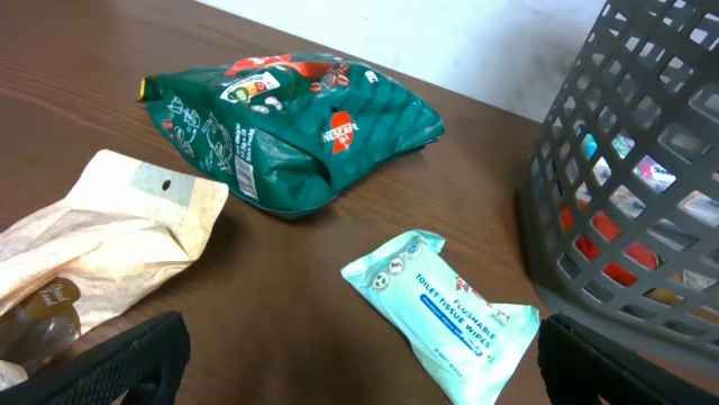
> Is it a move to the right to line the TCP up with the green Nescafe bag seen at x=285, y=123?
Nope.
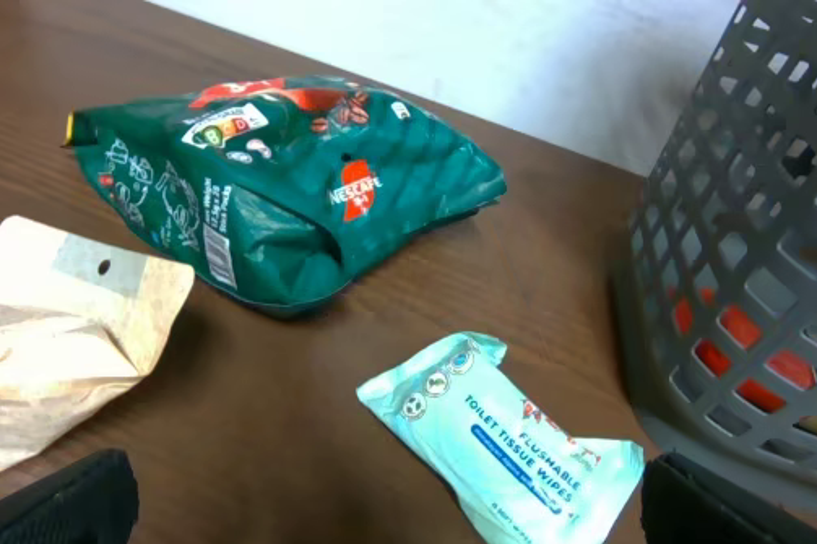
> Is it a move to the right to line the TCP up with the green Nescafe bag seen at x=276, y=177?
Nope.
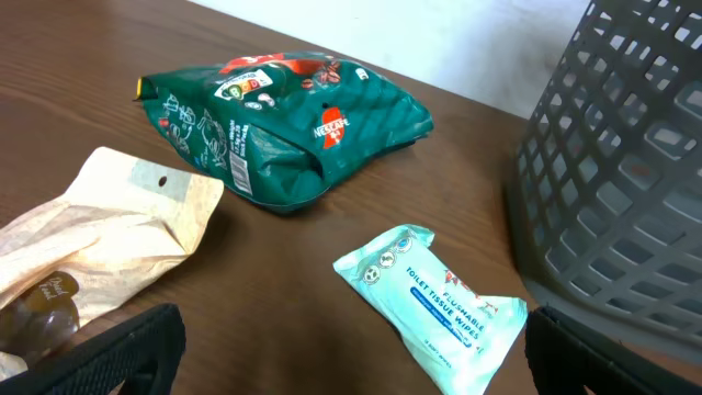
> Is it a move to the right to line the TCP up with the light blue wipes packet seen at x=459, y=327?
Yep.
